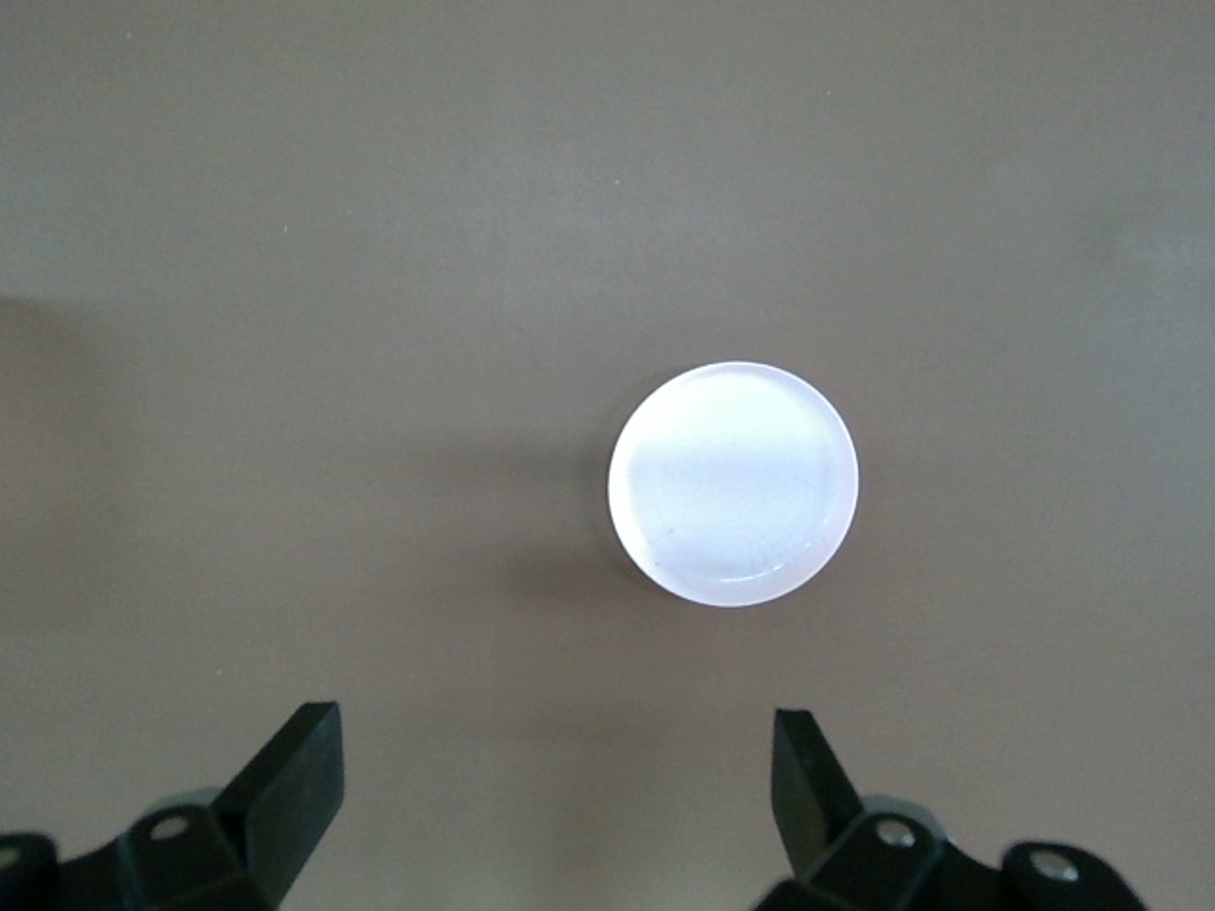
How wide is the plate at (x=731, y=475) from the gripper's point of view? In inches, please. Roughly is fine. Number only.

7

Guess how far the plate at (x=731, y=475) is from the lens. In inches, please. Roughly is fine. Number only.

22

